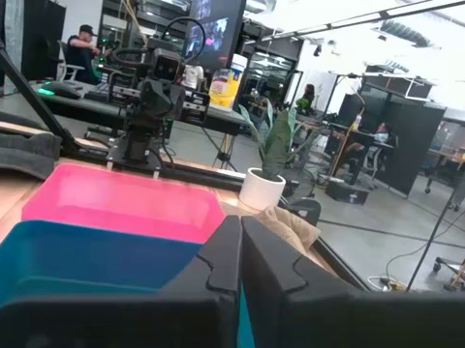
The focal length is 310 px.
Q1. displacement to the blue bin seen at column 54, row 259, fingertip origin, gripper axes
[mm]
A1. 182 mm to the left; 148 mm down; 190 mm forward

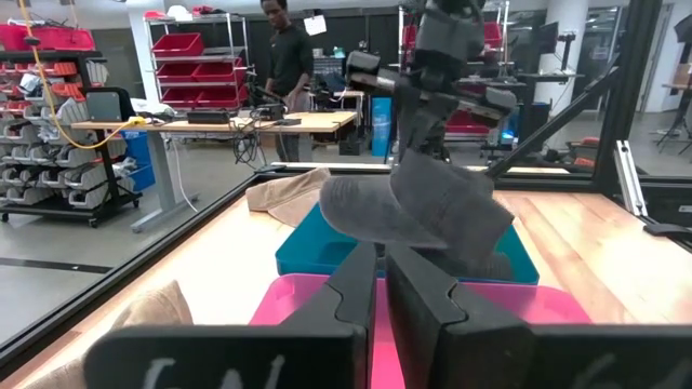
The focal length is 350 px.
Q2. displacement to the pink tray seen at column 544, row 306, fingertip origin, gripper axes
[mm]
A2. 154 mm to the right; 131 mm down; 149 mm forward

